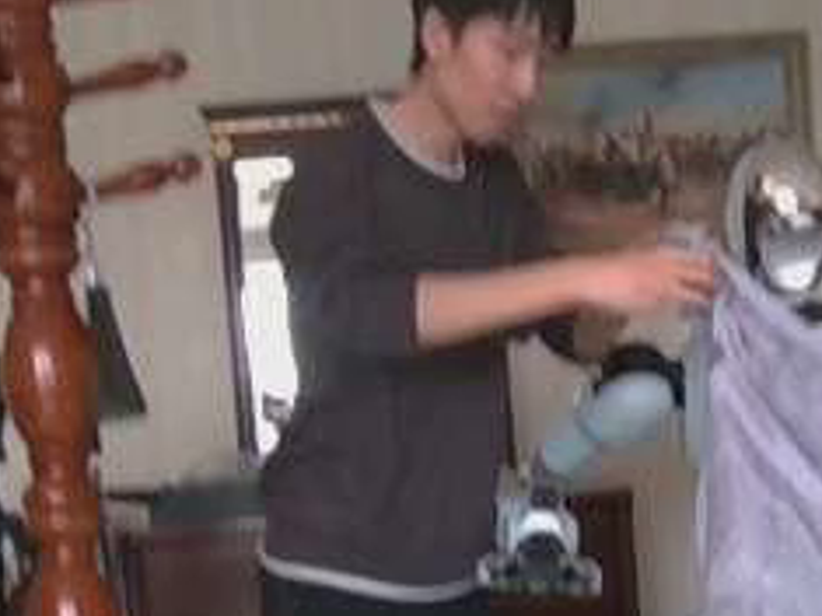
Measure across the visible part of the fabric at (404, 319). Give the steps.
Physical size: about 53.4 cm
Edge pixels: (389, 586), (413, 163)
Apparent size = sqrt((413 - 389)^2 + (586 - 163)^2) = 424 px
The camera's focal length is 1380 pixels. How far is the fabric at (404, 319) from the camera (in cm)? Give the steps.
Distance from the camera = focal length * physical size / apparent size = 1380 * 53.4 / 424 = 173.8 cm
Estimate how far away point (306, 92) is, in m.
3.54
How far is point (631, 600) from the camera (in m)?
3.18
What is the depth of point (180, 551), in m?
3.11
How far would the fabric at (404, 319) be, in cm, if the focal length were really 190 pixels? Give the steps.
Distance from the camera = focal length * physical size / apparent size = 190 * 53.4 / 424 = 23.9 cm
